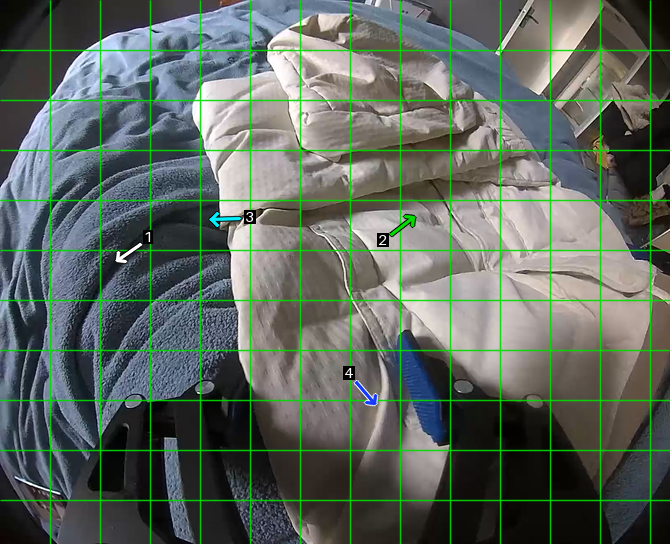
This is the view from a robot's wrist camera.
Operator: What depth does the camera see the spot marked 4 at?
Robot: 102 millimetres.
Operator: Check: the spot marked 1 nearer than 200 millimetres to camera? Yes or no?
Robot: Yes.
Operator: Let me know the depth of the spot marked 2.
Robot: 225 millimetres.
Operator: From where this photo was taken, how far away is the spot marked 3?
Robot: 189 millimetres.
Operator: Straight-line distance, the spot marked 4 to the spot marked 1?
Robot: 179 millimetres.
